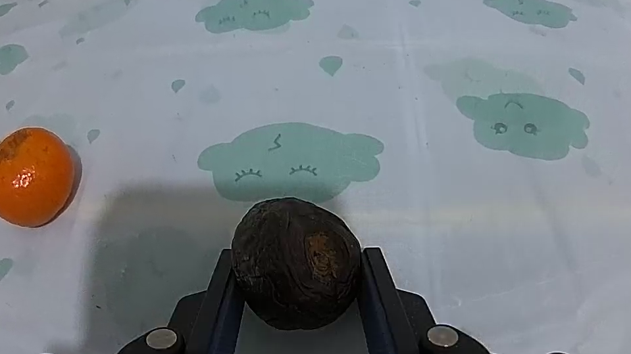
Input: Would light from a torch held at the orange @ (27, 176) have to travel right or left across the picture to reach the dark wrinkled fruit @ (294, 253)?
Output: Right
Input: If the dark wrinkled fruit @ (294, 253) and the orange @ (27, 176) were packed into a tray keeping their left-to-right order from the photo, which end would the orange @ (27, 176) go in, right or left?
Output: Left
